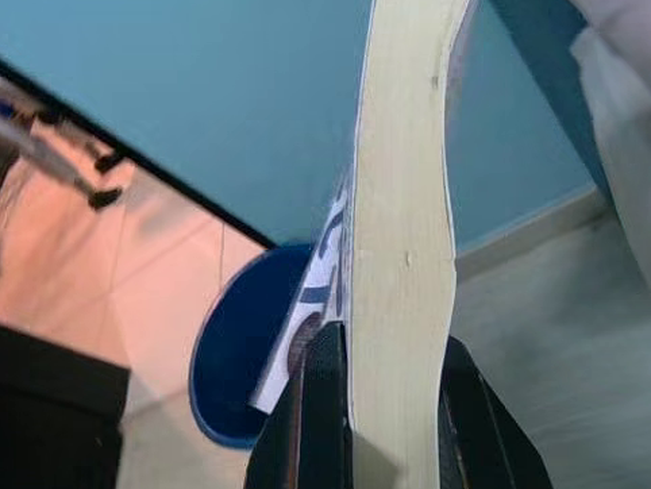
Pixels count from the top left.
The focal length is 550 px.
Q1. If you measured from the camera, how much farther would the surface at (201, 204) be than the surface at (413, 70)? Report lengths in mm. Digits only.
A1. 764

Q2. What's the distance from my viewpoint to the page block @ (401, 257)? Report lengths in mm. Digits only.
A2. 74

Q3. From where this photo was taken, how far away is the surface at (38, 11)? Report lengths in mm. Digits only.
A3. 594

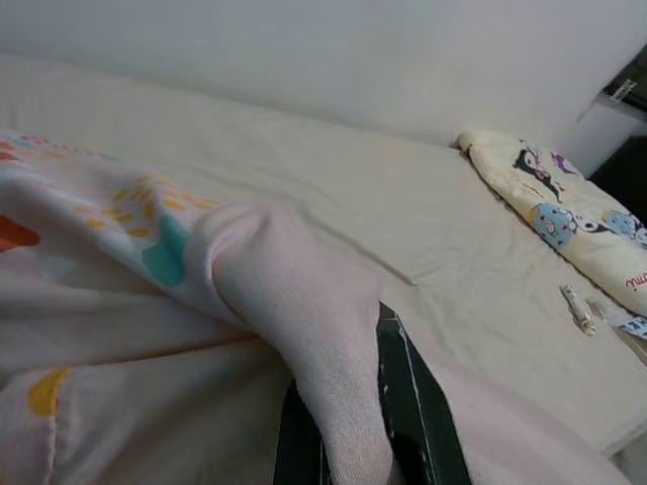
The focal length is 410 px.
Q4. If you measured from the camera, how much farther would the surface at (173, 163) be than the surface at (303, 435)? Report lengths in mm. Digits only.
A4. 679

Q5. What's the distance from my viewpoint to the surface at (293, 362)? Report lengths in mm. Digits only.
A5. 71

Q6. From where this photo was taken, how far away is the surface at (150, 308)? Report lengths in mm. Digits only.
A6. 110

